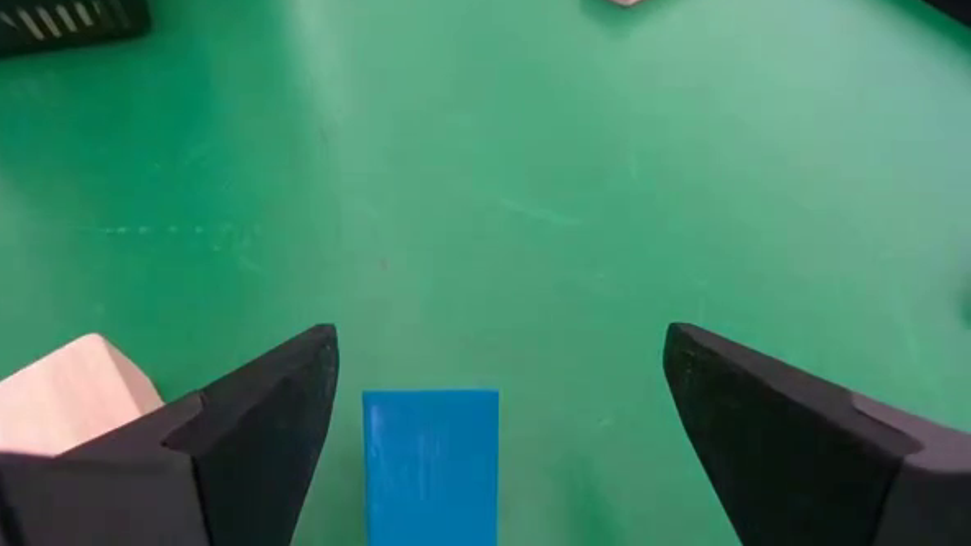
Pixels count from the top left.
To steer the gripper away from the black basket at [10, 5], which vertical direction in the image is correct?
Down.
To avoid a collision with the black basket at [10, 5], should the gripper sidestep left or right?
Right.
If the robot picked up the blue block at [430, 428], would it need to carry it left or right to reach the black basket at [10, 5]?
Left.
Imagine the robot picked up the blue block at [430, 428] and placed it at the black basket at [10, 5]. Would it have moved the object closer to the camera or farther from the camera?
Farther.
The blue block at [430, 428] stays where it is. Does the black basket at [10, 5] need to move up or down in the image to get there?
Down.
